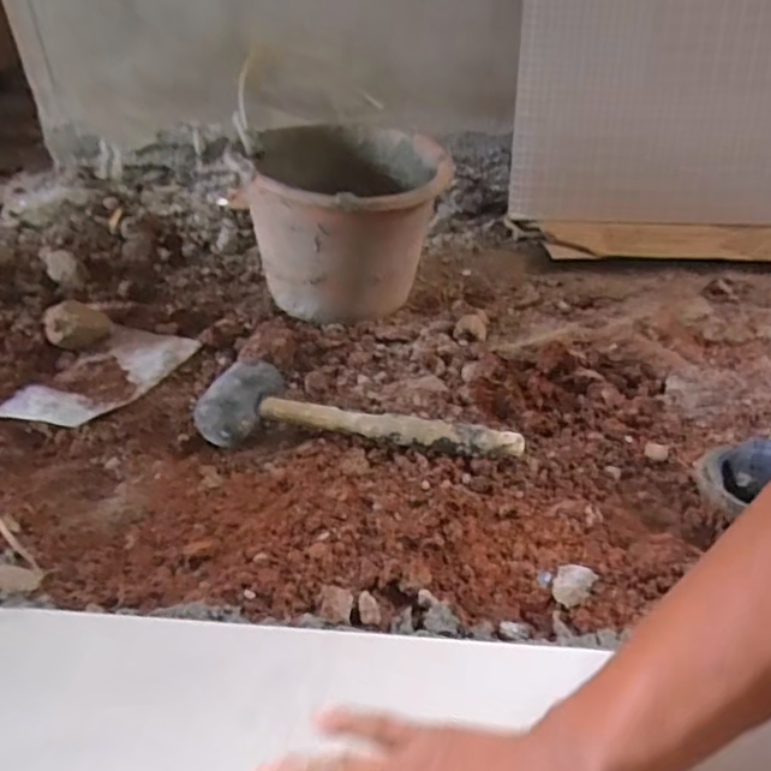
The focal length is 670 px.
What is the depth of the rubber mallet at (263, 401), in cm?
65.1
